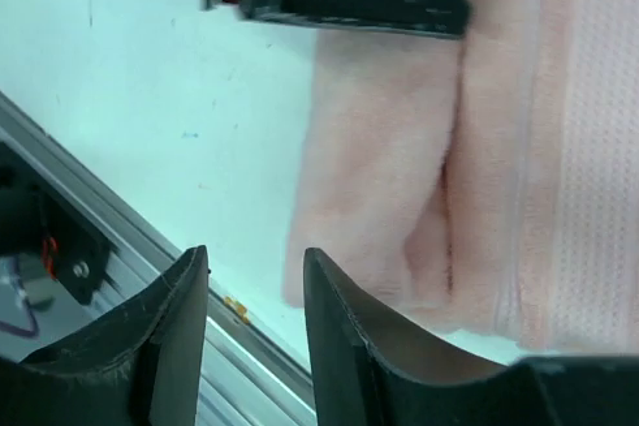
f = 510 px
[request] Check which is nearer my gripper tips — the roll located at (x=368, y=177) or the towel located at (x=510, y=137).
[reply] My pick is the roll.
